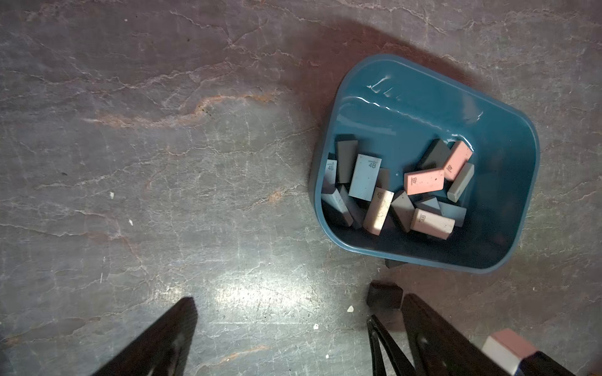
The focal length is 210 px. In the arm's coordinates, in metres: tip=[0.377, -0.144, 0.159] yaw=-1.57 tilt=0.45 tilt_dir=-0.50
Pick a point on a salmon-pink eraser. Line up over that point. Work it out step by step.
Salmon-pink eraser: pixel (421, 182)
Going straight down, the gripper lands at: (269, 224)
Error right in the picture ≈ 0.182 m
Error up in the picture ≈ 0.042 m
Picture right, in the arm's axes = (cos(yaw), sin(yaw)) = (cos(-1.57), sin(-1.57)) = (0.001, -1.000)
Picture up, in the arm's axes = (-sin(yaw), cos(yaw)) = (1.000, 0.001)
Move = error right × picture right + error up × picture up = 0.182 × (0.001, -1.000) + 0.042 × (1.000, 0.001) = (0.042, -0.182) m
New position = tip + move = (0.377, -0.144) + (0.042, -0.182) = (0.419, -0.326) m
Length of the move = √(0.042² + (-0.182)²) = 0.187 m
Already lined up (within 0.02 m)? 0.187 ≥ 0.02, so no
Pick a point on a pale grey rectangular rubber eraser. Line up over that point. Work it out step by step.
Pale grey rectangular rubber eraser: pixel (456, 190)
Going straight down, the gripper lands at: (269, 224)
Error right in the picture ≈ 0.233 m
Error up in the picture ≈ 0.032 m
Picture right, in the arm's axes = (cos(yaw), sin(yaw)) = (cos(-1.57), sin(-1.57)) = (0.001, -1.000)
Picture up, in the arm's axes = (-sin(yaw), cos(yaw)) = (1.000, 0.001)
Move = error right × picture right + error up × picture up = 0.233 × (0.001, -1.000) + 0.032 × (1.000, 0.001) = (0.032, -0.233) m
New position = tip + move = (0.377, -0.144) + (0.032, -0.233) = (0.409, -0.377) m
Length of the move = √(0.032² + (-0.233)²) = 0.235 m
Already lined up (within 0.02 m)? 0.235 ≥ 0.02, so no
